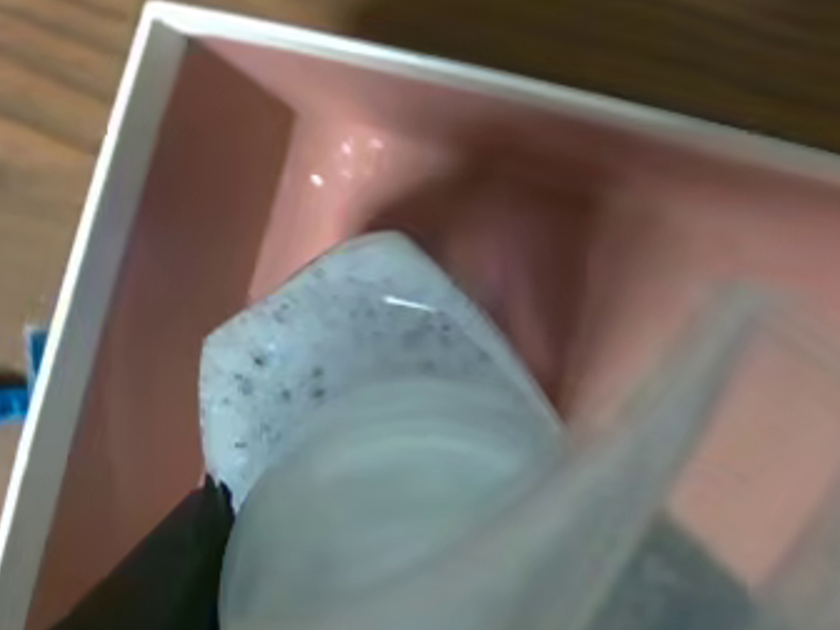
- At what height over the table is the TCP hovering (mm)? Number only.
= 126
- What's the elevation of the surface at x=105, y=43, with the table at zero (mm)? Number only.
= 0
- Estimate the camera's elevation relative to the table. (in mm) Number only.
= 221
